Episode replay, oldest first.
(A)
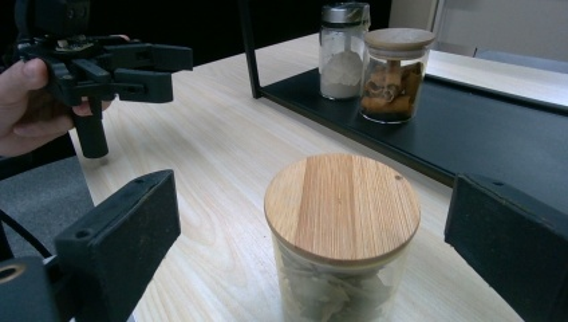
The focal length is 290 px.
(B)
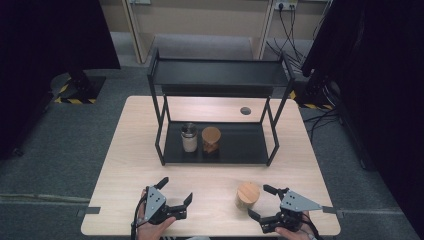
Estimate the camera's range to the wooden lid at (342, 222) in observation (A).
12.6 cm
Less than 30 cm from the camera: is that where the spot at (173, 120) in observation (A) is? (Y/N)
N
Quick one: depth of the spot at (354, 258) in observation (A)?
11.1 cm
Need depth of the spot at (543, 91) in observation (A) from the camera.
43.4 cm
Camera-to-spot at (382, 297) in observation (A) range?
13.6 cm
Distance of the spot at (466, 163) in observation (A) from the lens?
30.4 cm
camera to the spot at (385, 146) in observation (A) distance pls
32.0 cm
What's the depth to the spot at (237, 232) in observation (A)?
24.9 cm
